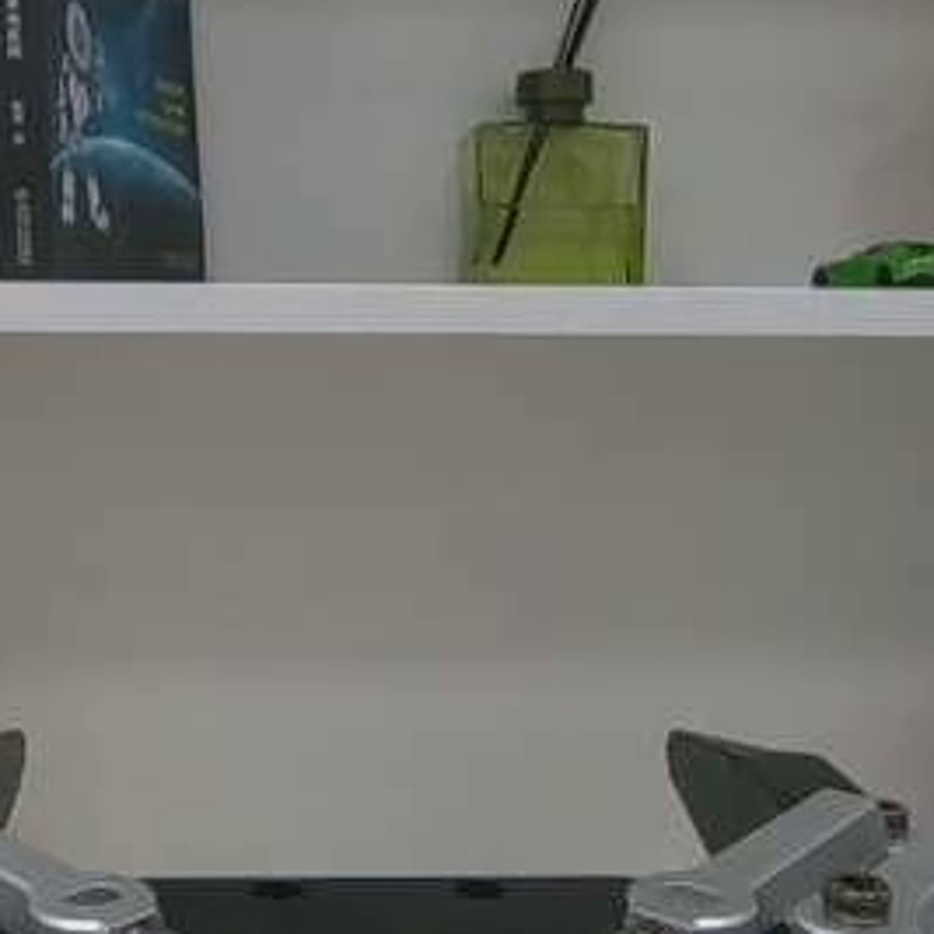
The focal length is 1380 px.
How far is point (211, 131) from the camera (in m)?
0.734
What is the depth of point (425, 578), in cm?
77.1
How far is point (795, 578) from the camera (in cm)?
78.9
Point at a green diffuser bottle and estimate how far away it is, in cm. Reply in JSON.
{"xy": [557, 222], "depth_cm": 72.3}
